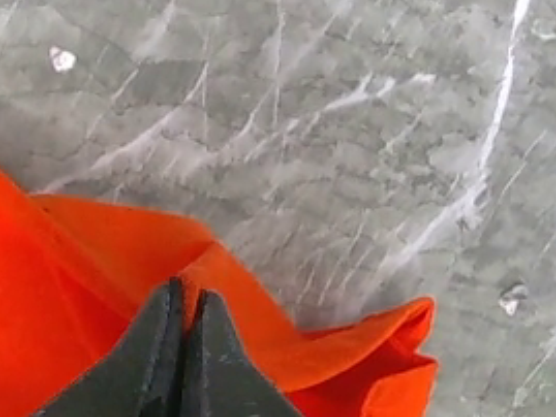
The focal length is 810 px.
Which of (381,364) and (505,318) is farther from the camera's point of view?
(505,318)

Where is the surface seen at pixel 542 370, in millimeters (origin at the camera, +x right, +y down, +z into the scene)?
(97, 60, 304)

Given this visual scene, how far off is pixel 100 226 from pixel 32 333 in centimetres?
3.5

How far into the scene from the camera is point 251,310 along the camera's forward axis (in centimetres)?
24.5

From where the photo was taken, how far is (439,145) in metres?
0.28

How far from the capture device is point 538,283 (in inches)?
11.81

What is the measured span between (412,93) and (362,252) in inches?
2.17

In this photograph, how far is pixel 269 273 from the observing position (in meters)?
0.26

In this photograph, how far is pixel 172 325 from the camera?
0.12 meters

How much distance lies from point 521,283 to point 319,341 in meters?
0.08

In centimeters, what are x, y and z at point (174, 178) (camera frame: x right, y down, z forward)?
(-3.1, -0.9, 24.0)

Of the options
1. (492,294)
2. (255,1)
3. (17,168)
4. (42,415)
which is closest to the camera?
(42,415)

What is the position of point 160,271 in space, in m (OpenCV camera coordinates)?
(-0.034, 0.018, 0.229)

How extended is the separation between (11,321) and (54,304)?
13 millimetres

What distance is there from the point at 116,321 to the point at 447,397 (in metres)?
0.12

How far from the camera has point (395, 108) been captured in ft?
0.88

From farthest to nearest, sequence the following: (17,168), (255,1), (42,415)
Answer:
(255,1) > (17,168) > (42,415)

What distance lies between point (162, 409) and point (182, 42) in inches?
6.47

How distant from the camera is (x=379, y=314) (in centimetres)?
27.0

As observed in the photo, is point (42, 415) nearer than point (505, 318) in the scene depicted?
Yes

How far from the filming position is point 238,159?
0.25 m

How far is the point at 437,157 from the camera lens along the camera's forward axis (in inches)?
10.93
